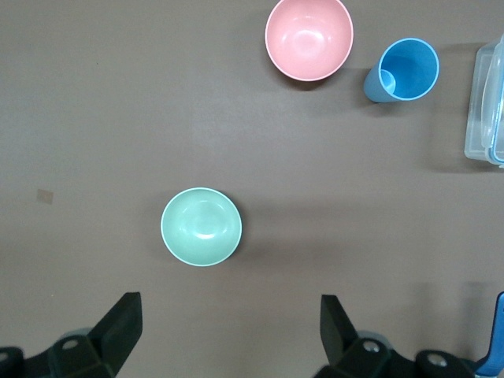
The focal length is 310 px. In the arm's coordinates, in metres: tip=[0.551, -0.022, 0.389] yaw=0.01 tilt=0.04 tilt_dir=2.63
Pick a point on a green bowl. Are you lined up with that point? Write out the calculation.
Green bowl: pixel (200, 220)
Where the gripper would land: (253, 201)
Error right in the picture ≈ -0.096 m
Error up in the picture ≈ -0.032 m
Picture right, in the arm's axes = (cos(yaw), sin(yaw)) = (cos(0.01), sin(0.01)) = (1.000, 0.010)
Picture up, in the arm's axes = (-sin(yaw), cos(yaw)) = (-0.010, 1.000)
Move = error right × picture right + error up × picture up = -0.096 × (1.000, 0.010) + (-0.032) × (-0.010, 1.000) = (-0.096, -0.033) m
Goal = tip + move = (0.551, -0.022) + (-0.096, -0.033) = (0.455, -0.055) m
Length of the move = √((-0.096)² + (-0.033)²) = 0.102 m
Lined up (within 0.02 m)? 0.102 ≥ 0.02, so no
